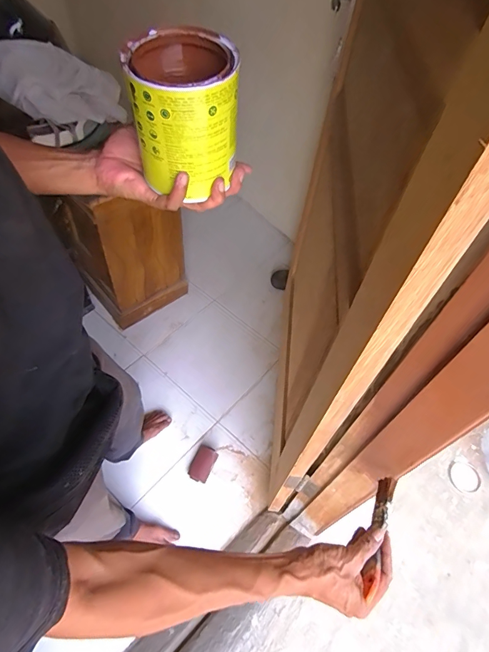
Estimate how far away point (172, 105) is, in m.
0.34
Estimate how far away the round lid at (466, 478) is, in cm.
122.6
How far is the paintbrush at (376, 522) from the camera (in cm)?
50.8
